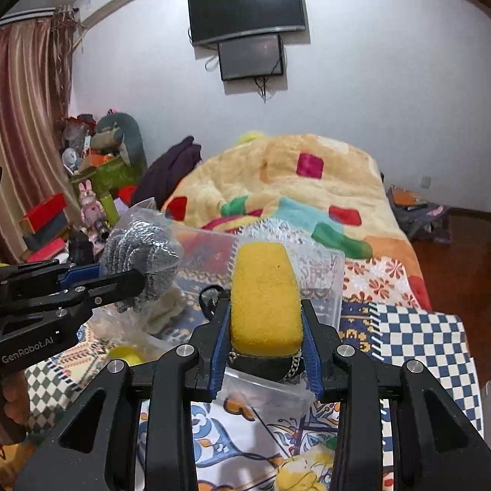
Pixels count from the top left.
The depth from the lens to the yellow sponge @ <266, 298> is 4 in.
